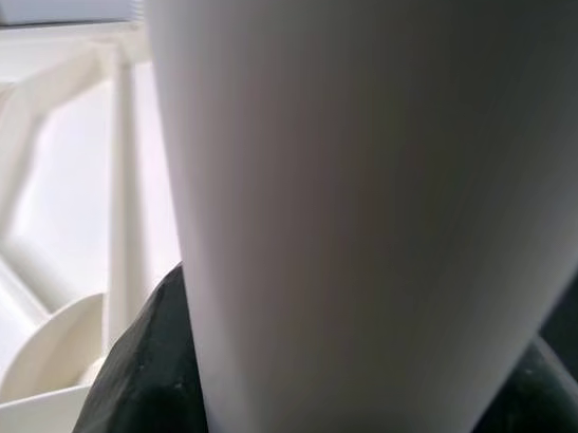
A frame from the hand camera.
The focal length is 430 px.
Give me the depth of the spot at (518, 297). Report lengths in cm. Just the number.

6.1

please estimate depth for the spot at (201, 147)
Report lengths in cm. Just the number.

5.5

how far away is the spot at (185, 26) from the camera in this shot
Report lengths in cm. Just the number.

5.1

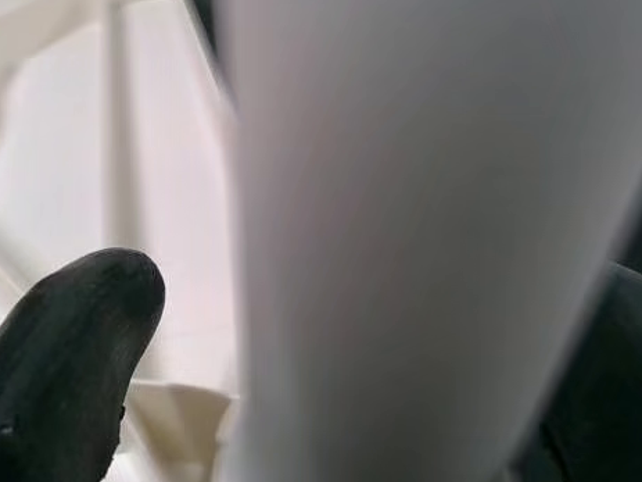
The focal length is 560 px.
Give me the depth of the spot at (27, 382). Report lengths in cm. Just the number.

6.1

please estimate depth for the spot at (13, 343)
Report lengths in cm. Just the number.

6.4

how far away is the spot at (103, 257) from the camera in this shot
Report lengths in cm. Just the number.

8.7

